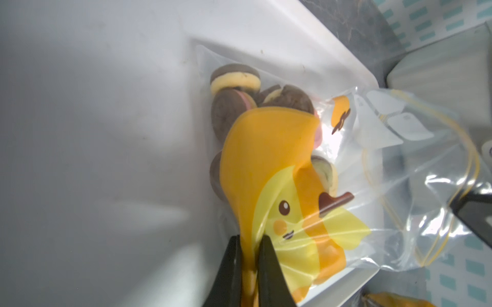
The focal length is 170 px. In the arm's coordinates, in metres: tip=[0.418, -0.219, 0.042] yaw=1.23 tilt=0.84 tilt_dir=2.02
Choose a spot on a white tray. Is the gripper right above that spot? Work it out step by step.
White tray: pixel (110, 228)
Where the gripper would land: (225, 232)
Offset right in the picture ≈ -0.061 m
Offset up in the picture ≈ 0.014 m
Picture right, in the arm's axes = (cos(yaw), sin(yaw)) = (cos(1.23), sin(1.23)) = (0.334, 0.942)
Picture up, in the arm's axes = (-sin(yaw), cos(yaw)) = (-0.942, 0.334)
Move = offset right × picture right + offset up × picture up = -0.061 × (0.334, 0.942) + 0.014 × (-0.942, 0.334) = (-0.034, -0.053) m
Goal = tip + move = (0.418, -0.219) + (-0.034, -0.053) = (0.384, -0.272) m
Length of the move = √((-0.034)² + (-0.053)²) = 0.063 m
Lined up (within 0.02 m)? 0.063 ≥ 0.02, so no
